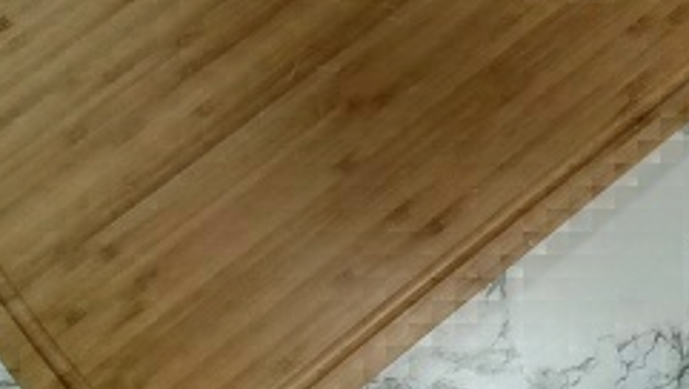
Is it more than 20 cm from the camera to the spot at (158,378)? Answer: Yes.
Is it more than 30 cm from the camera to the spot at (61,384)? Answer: Yes.
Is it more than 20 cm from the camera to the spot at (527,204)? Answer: Yes.
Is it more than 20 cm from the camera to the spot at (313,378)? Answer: Yes.
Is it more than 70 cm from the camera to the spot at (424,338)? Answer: No.
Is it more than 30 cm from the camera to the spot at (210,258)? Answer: Yes.
